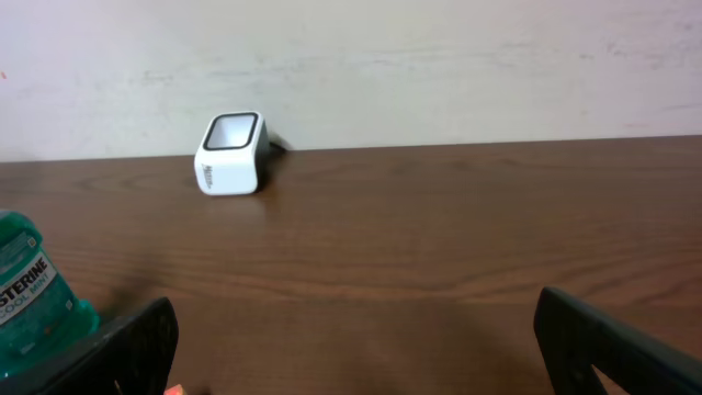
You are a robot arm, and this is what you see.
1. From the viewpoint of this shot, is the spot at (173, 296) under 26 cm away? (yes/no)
no
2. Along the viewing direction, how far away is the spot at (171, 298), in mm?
Close to 346 mm.
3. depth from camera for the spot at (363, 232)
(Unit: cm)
Approximately 41.1 cm.
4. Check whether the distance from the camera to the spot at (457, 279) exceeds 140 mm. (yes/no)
yes
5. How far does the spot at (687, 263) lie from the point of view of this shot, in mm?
It's 324 mm away.
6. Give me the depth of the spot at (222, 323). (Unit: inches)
About 12.4 in from the camera.
